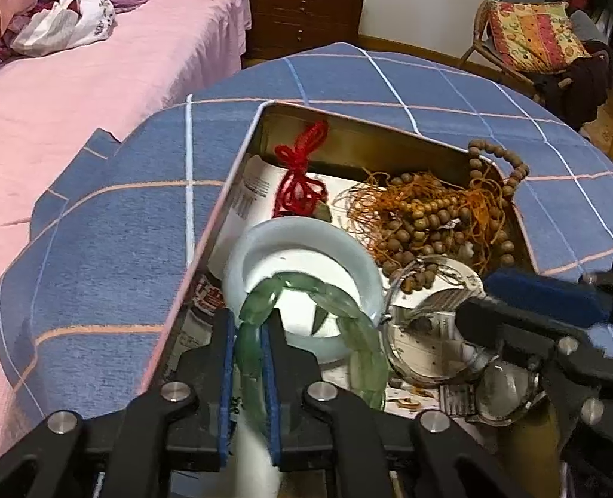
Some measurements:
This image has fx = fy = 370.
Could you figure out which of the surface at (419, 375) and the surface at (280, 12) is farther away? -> The surface at (280, 12)
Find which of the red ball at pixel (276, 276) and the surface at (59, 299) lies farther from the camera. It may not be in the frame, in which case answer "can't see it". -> can't see it
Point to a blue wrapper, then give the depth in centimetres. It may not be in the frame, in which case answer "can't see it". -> can't see it
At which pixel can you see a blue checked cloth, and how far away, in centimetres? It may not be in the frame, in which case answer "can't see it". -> (388, 82), 32 centimetres
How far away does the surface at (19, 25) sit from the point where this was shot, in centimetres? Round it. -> 53 centimetres
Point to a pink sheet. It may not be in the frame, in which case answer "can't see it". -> (48, 112)
